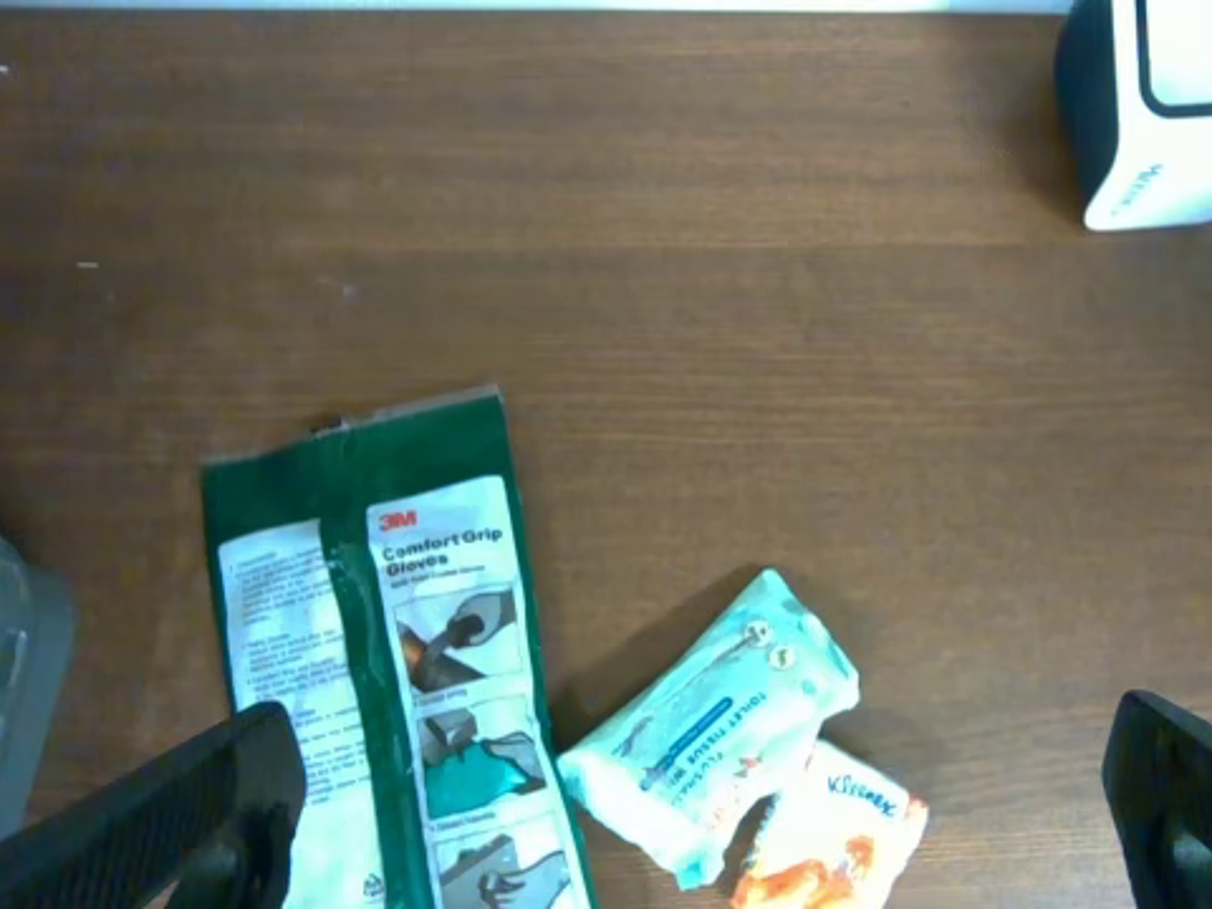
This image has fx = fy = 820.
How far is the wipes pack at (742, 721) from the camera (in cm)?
32.7
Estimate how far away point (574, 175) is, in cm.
42.3
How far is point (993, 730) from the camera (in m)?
0.363
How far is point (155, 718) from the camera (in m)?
0.343
